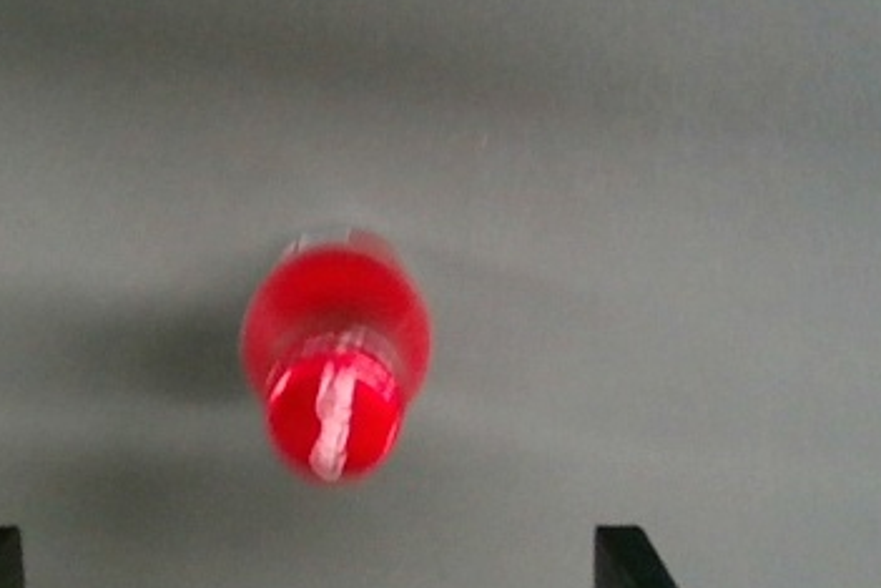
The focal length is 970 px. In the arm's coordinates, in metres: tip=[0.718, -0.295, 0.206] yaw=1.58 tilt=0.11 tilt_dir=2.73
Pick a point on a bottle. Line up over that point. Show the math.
Bottle: pixel (350, 388)
Going straight down, the gripper lands at: (303, 448)
Error right in the picture ≈ 0.011 m
Error up in the picture ≈ 0.013 m
Picture right, in the arm's axes = (cos(yaw), sin(yaw)) = (cos(1.58), sin(1.58)) = (-0.009, 1.000)
Picture up, in the arm's axes = (-sin(yaw), cos(yaw)) = (-1.000, -0.009)
Move = error right × picture right + error up × picture up = 0.011 × (-0.009, 1.000) + 0.013 × (-1.000, -0.009) = (-0.013, 0.011) m
Target = tip + move = (0.718, -0.295) + (-0.013, 0.011) = (0.705, -0.284) m
Length of the move = √((-0.013)² + 0.011²) = 0.017 m
Lined up before moving (within 0.02 m)? 0.017 < 0.02, so yes
